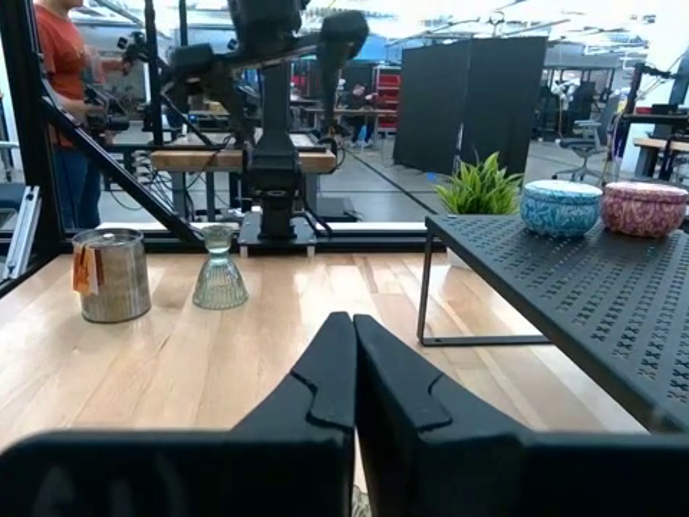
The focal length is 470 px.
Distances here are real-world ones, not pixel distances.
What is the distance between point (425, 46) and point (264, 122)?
4210 millimetres

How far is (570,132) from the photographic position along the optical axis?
4585 mm

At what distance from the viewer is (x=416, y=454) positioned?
61mm

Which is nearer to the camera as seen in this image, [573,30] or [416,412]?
[416,412]

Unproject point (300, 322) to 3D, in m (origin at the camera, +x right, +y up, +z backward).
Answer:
(-0.051, -0.073, -0.534)

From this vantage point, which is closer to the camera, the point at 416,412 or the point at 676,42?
the point at 416,412

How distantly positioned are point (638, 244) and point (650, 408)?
25.7 centimetres

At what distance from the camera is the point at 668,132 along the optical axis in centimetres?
361.2

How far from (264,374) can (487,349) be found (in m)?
0.233

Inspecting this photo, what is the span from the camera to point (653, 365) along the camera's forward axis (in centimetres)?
21.5

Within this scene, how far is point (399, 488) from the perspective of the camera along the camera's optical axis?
6.9cm

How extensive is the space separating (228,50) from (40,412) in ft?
1.252

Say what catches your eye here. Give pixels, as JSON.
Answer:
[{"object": "person", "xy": [69, 99]}]

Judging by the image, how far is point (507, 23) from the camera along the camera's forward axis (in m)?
4.277

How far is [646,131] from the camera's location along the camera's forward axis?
3.683 m

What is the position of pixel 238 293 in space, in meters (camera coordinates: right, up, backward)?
(-0.132, -0.044, -0.575)

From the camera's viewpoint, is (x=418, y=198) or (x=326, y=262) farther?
(x=418, y=198)

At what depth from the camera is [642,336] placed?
242 mm
